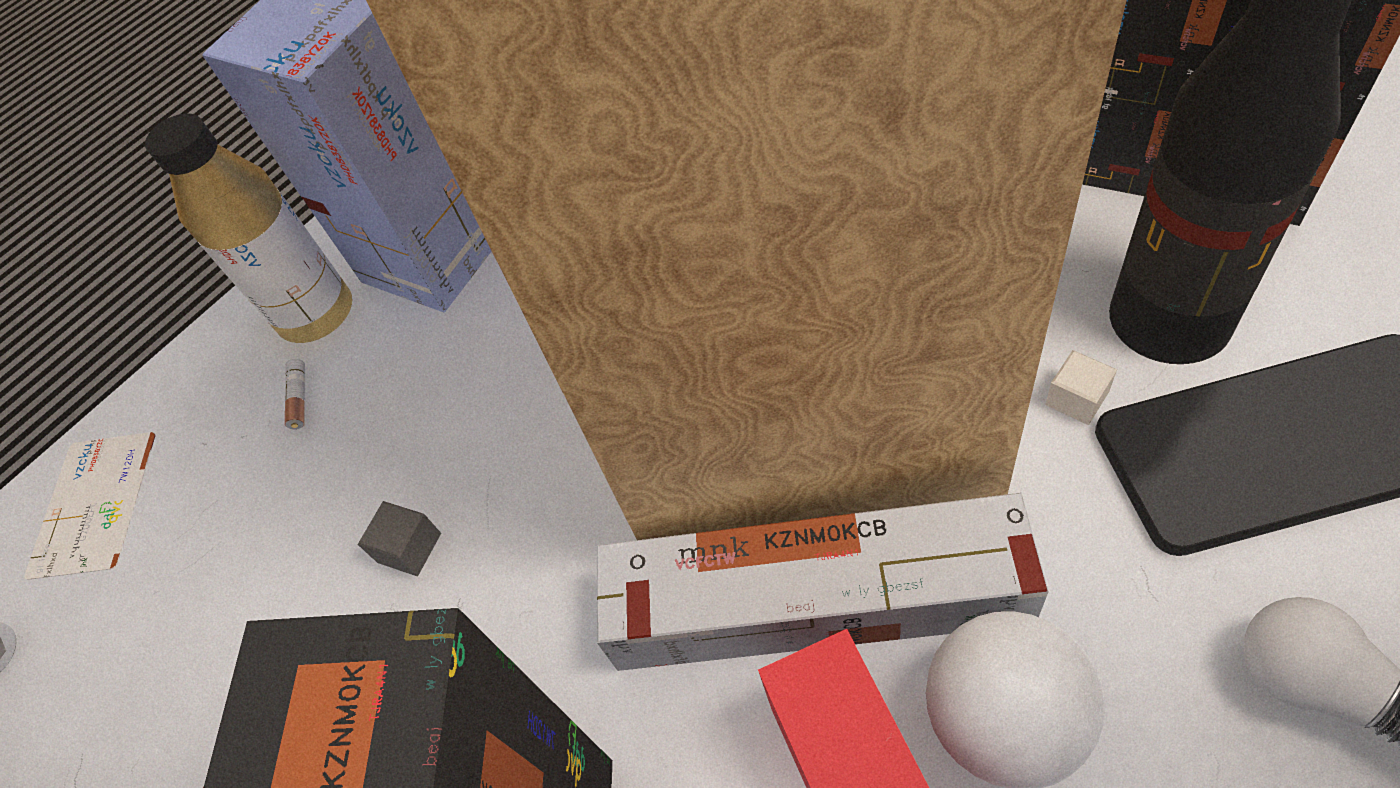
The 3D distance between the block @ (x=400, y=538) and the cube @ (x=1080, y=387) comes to 33.7 centimeters.
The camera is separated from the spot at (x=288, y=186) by 184.0 centimeters.
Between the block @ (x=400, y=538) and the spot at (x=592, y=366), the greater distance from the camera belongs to the block @ (x=400, y=538).
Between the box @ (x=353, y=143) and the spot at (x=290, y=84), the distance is 4.0 centimeters.
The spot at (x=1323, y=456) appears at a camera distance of 44.1 centimeters.
